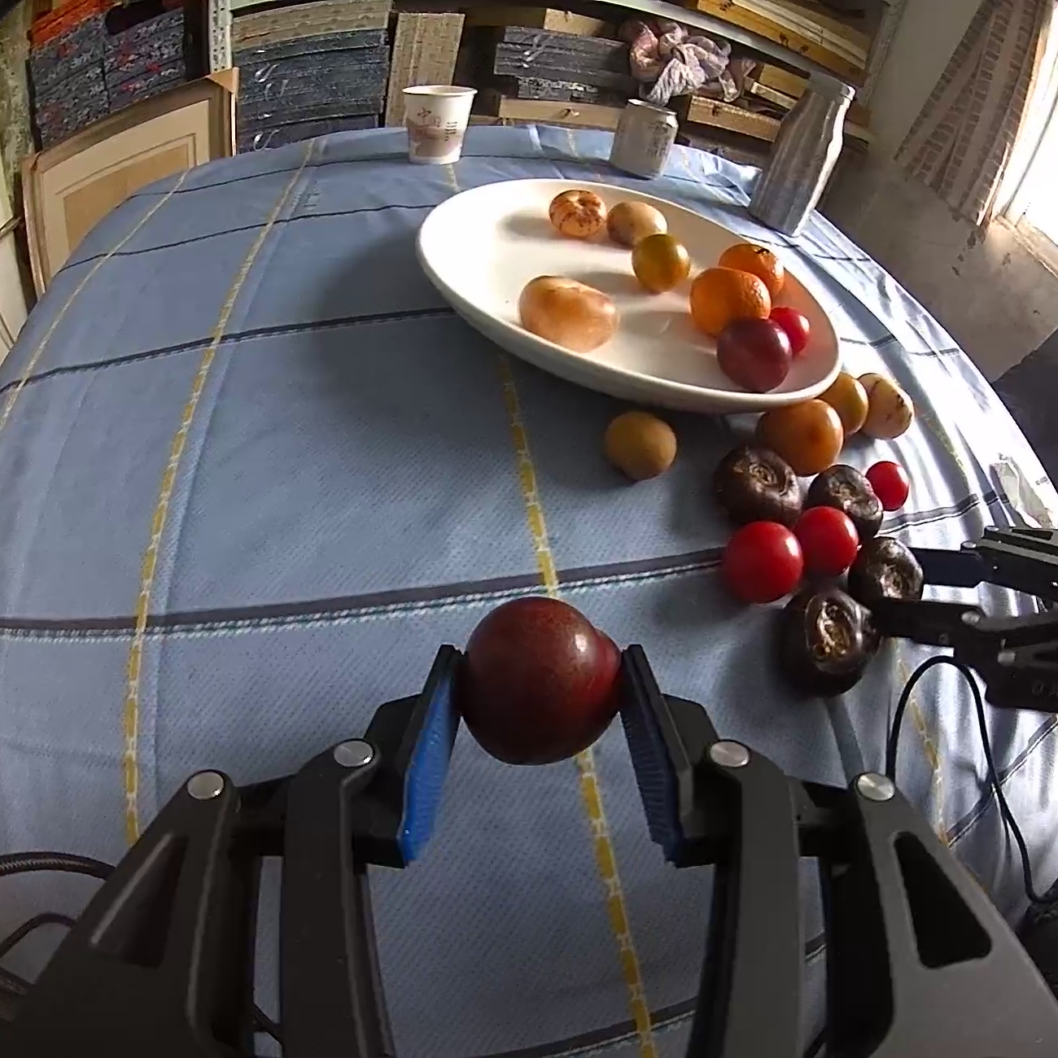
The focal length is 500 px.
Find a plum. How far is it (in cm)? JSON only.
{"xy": [544, 688], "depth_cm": 9.8}
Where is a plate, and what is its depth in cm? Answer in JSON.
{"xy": [479, 245], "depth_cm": 26.8}
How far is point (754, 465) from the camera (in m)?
0.200
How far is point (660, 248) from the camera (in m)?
0.254
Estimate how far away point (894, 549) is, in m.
0.186
